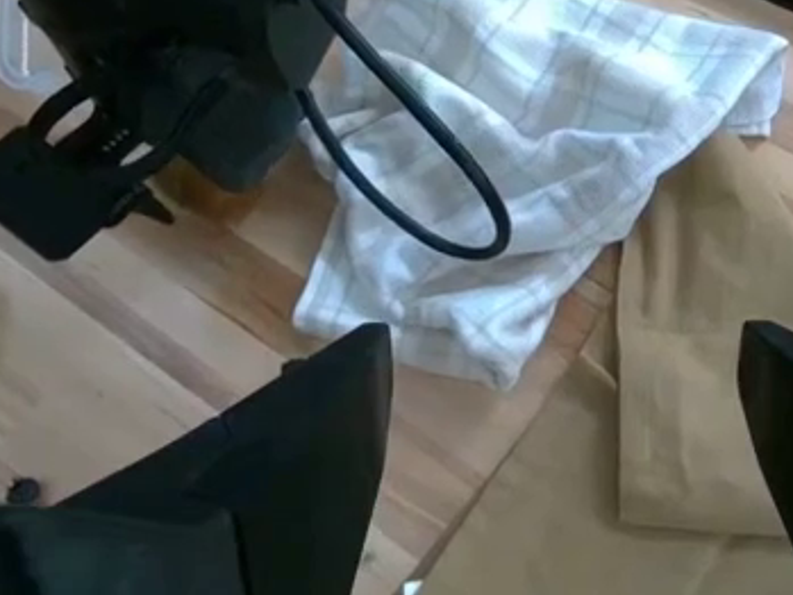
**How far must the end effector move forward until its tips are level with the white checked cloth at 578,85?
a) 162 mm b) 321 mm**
b) 321 mm

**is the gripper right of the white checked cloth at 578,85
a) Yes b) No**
b) No

